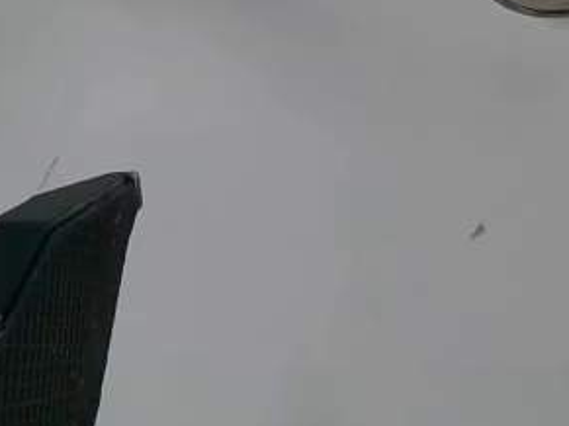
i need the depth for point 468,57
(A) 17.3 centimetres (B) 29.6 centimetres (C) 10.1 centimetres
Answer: B
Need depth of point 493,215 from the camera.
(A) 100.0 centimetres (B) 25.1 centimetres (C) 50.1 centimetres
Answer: B
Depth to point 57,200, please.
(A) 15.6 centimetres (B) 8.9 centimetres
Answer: B
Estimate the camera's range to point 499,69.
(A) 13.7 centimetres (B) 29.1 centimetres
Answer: B
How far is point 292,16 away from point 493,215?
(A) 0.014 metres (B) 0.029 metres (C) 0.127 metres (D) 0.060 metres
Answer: C
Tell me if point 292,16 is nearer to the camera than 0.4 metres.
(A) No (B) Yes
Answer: B
